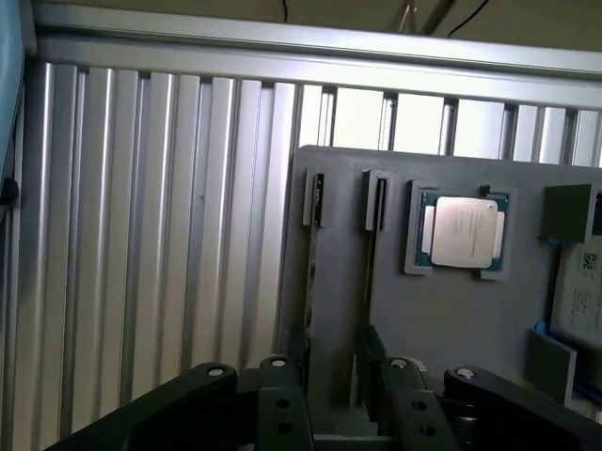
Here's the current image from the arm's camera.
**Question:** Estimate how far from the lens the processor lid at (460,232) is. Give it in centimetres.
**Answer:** About 22.2 centimetres.

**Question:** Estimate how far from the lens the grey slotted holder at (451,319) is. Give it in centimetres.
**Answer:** About 23.9 centimetres.

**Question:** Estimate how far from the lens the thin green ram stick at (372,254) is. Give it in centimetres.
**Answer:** About 22.9 centimetres.

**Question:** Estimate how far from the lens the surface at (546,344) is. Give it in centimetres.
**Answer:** About 22.1 centimetres.

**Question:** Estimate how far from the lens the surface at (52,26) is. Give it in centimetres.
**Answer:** About 23.7 centimetres.

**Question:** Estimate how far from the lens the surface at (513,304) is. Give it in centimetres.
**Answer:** About 23.8 centimetres.

